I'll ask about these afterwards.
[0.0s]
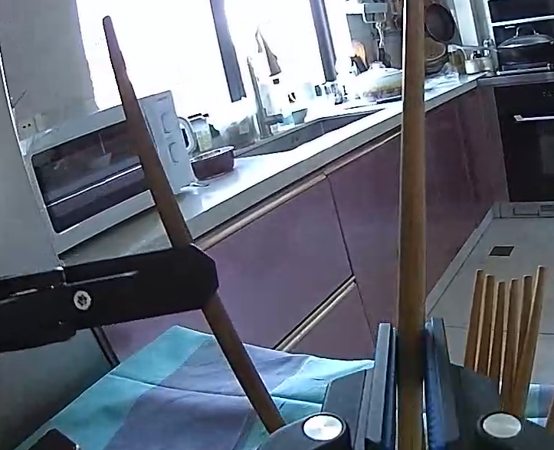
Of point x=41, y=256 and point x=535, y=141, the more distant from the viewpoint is point x=535, y=141.
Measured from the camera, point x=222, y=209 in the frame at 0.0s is 974 mm away.
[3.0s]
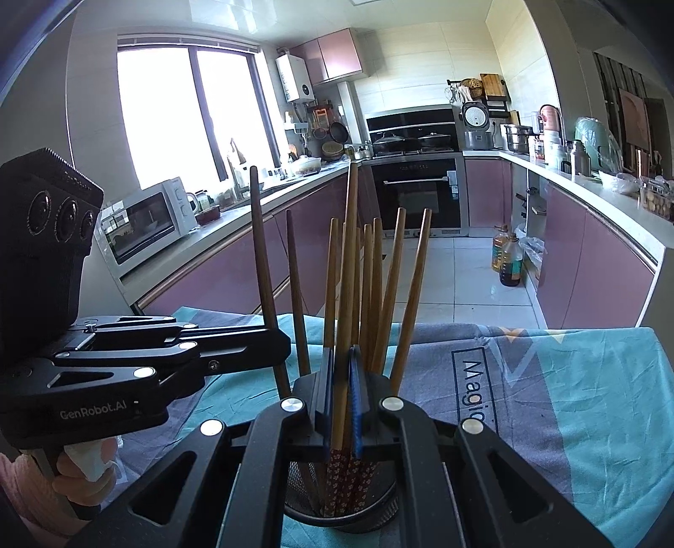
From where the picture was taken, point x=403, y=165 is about 1994 mm away.
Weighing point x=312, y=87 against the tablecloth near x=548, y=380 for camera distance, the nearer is the tablecloth near x=548, y=380.
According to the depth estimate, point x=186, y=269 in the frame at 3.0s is 714 mm from the camera.
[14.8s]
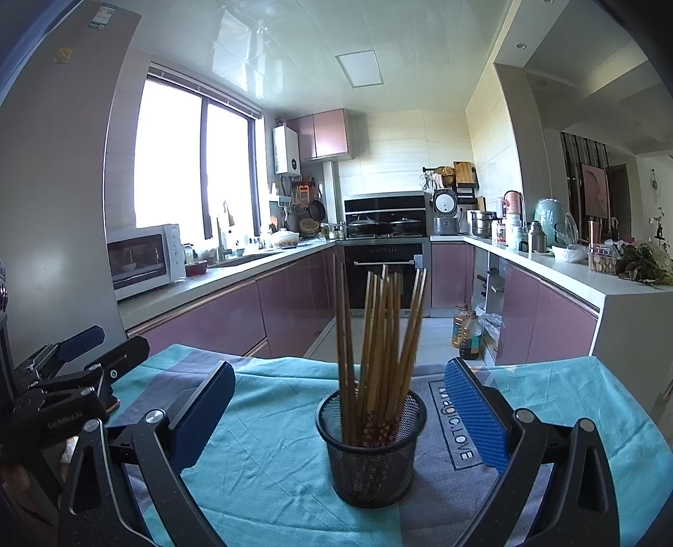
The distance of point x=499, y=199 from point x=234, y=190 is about 2209 mm.
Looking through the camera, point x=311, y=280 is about 1929 mm away.
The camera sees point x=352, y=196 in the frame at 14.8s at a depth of 2739 mm.
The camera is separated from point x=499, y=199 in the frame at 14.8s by 1613 mm.
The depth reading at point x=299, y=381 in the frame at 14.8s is 381 mm.
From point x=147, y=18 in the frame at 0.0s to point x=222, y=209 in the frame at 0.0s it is 1004 mm.
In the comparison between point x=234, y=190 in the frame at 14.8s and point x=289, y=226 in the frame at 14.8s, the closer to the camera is point x=234, y=190 in the frame at 14.8s.
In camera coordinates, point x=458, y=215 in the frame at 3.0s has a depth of 2042 mm.
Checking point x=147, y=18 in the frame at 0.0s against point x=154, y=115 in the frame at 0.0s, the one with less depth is point x=154, y=115 in the frame at 0.0s.
